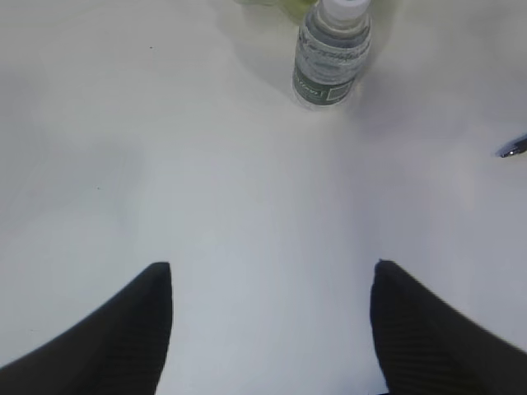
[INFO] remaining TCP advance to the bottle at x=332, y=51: 223 mm
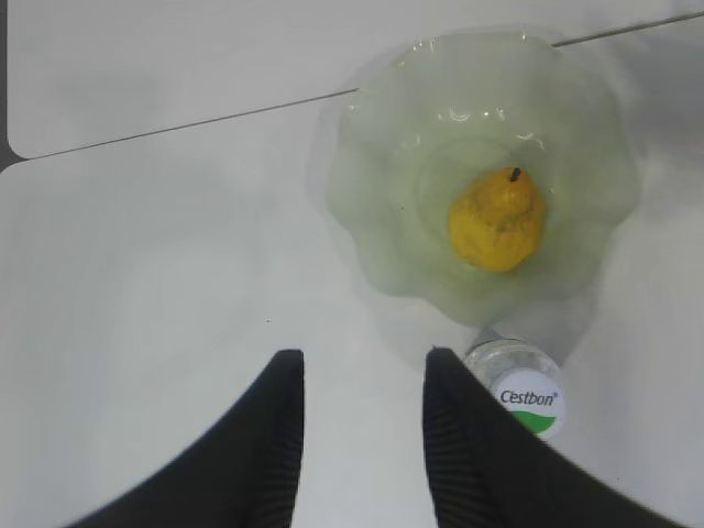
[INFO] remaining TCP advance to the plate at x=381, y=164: 335 mm
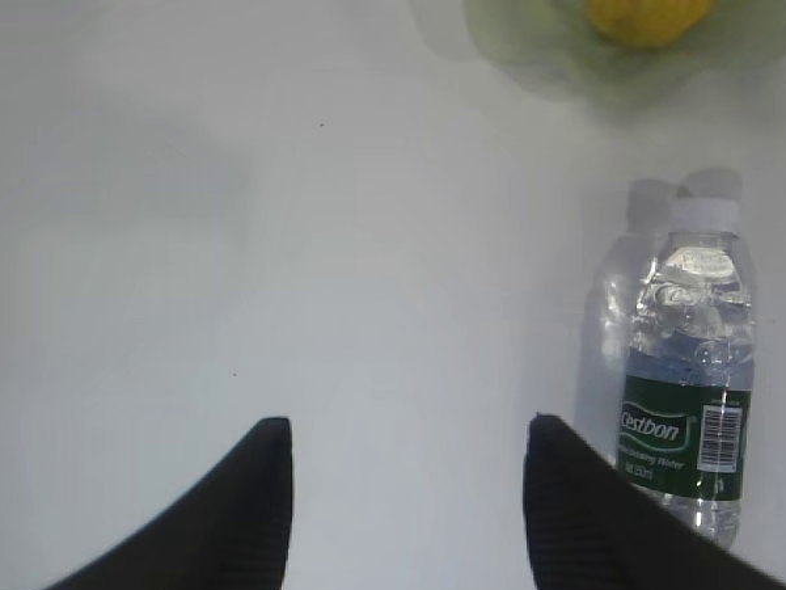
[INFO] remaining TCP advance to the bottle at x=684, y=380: 178 mm
